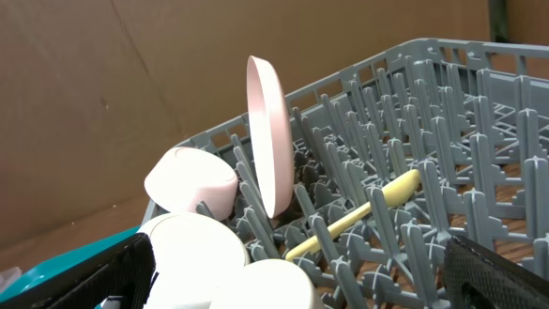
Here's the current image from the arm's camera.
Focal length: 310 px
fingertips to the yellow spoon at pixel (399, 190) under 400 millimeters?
Yes

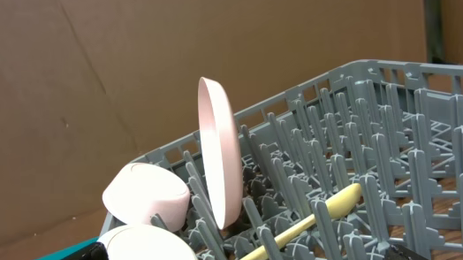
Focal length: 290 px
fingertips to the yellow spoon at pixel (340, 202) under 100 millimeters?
No

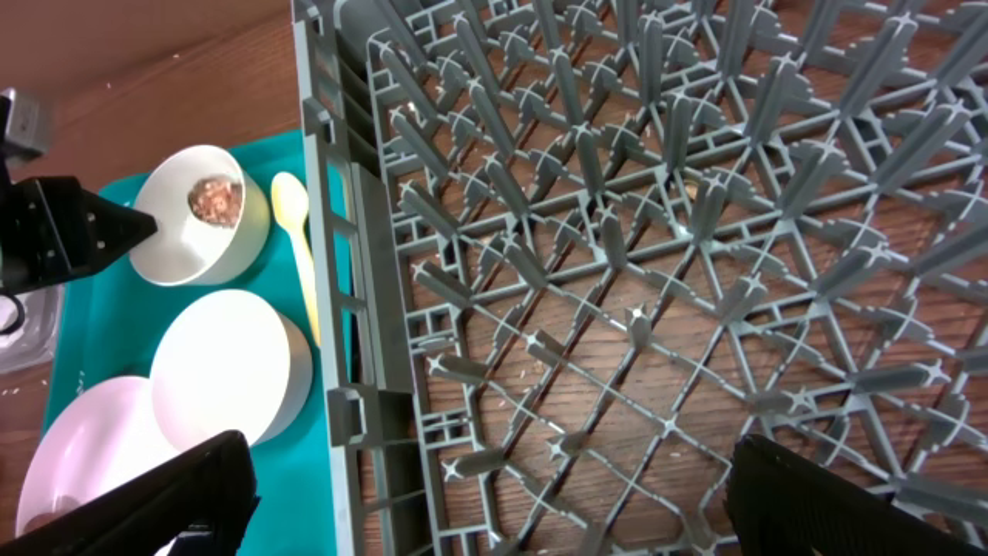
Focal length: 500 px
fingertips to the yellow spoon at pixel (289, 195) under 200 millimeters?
No

